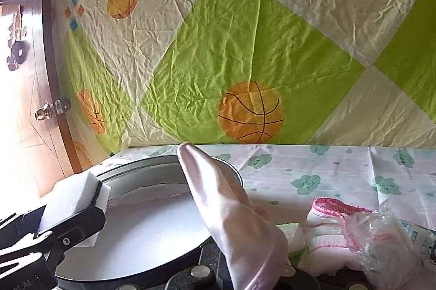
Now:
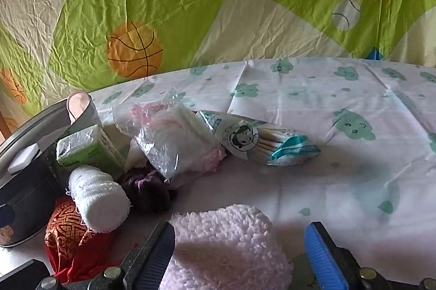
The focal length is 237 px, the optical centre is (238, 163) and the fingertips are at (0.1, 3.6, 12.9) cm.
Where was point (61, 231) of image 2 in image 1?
out of view
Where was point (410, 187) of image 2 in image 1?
out of view
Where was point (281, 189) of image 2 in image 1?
out of view
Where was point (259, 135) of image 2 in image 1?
out of view
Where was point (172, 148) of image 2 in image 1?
[396, 266]
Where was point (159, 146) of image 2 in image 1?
[385, 264]
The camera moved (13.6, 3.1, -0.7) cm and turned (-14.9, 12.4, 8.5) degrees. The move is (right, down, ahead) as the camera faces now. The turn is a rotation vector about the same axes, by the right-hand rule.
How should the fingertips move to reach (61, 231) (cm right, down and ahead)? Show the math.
Same point in image 1: out of view, so can't triangulate
Depth ~ 13.4 cm
Right of the camera ~ -13.2 cm
Down from the camera ~ 5.1 cm
Offset = (right, down, depth) - fingertips = (-13.2, 5.1, 13.4) - (0.1, 3.6, 12.9) = (-13.3, 1.5, 0.5) cm
Between the fingers? no
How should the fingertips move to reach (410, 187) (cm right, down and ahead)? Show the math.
Same point in image 1: out of view, so can't triangulate
Depth ~ 15.7 cm
Right of the camera ~ 14.2 cm
Down from the camera ~ 2.0 cm
Offset = (right, down, depth) - fingertips = (14.2, 2.0, 15.7) - (0.1, 3.6, 12.9) = (14.1, -1.6, 2.8) cm
Between the fingers? no
